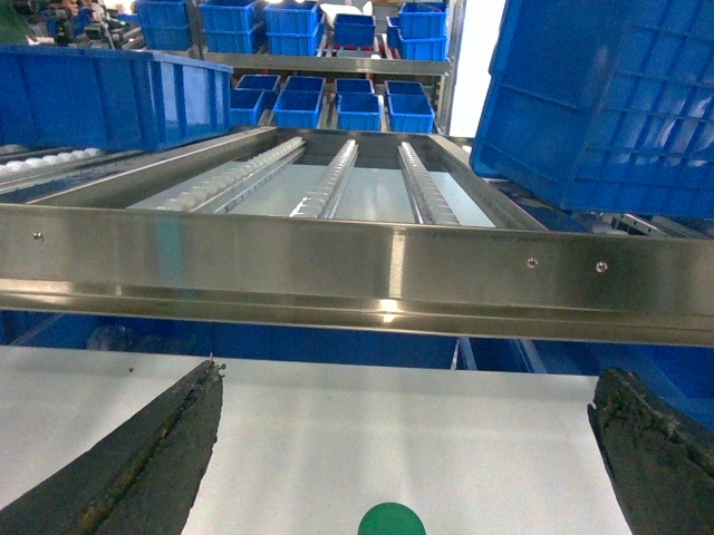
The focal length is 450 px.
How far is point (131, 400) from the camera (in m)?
0.414
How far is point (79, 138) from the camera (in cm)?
82.6
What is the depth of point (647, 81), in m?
0.383
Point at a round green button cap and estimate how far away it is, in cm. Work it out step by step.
Pixel: (391, 519)
Edge pixels: (363, 518), (418, 518)
Size in the image = 418 − 363 = 55 px
Actual size ≈ 3.2 cm
Depth = focal length × actual size ÷ size in the image = 450 × 3.2 ÷ 55 = 26.2 cm
